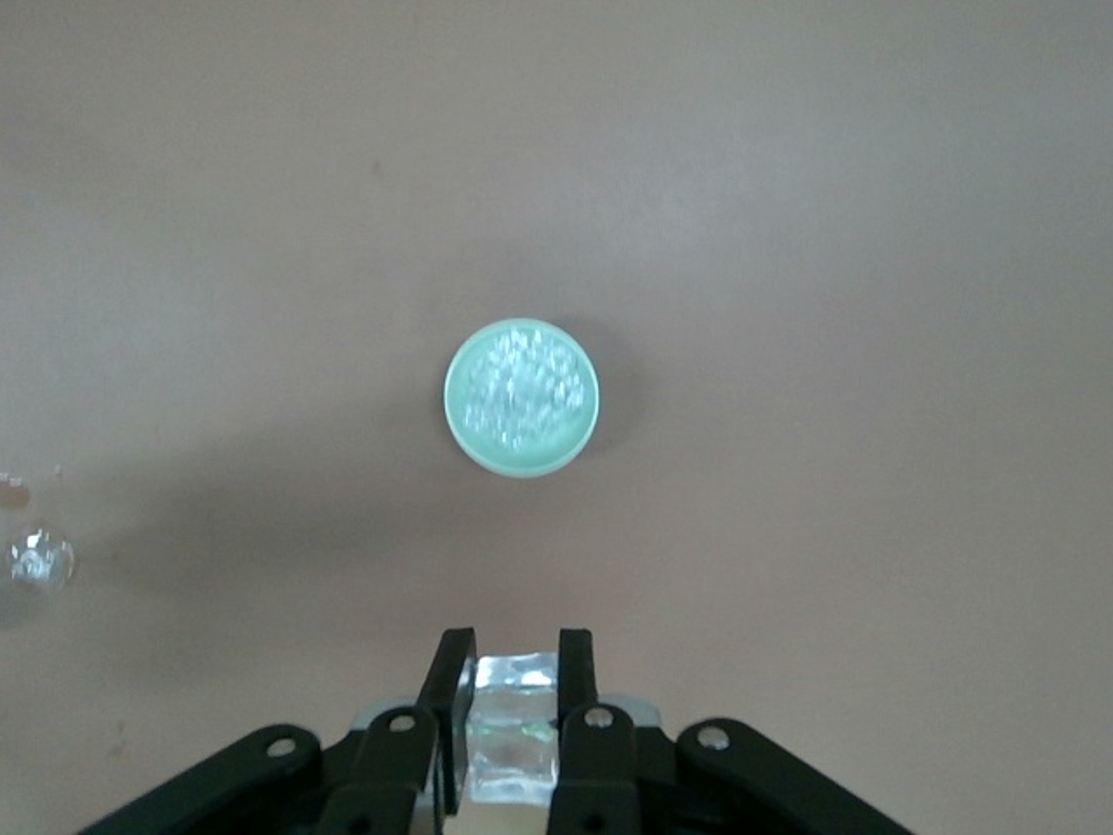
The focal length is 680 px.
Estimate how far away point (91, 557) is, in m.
0.688
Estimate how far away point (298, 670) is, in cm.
70.1
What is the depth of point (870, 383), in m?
0.612
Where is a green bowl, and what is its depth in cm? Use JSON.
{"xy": [519, 383], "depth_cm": 60.0}
